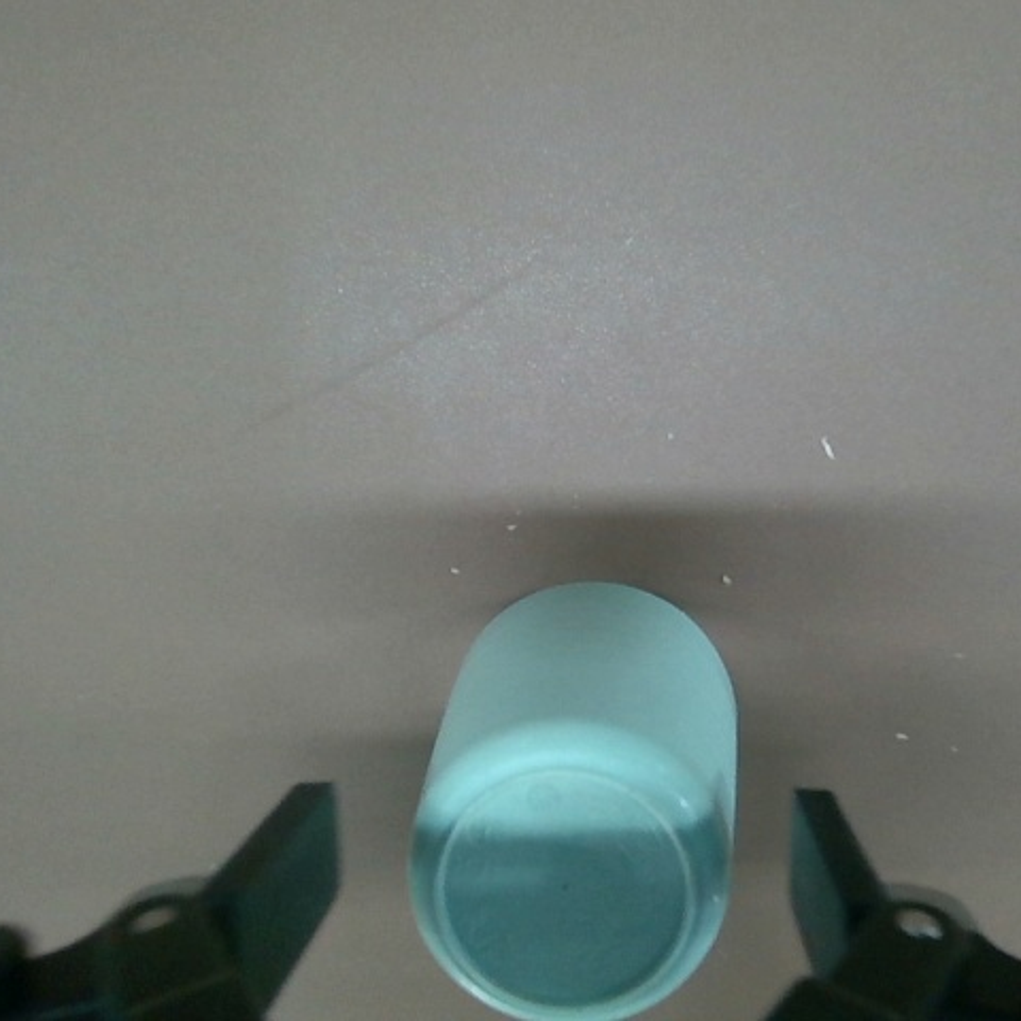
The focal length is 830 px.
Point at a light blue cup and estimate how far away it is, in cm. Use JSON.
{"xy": [575, 813], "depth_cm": 13.2}
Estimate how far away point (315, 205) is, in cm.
20.8
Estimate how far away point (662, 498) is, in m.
0.21
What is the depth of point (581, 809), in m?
0.13
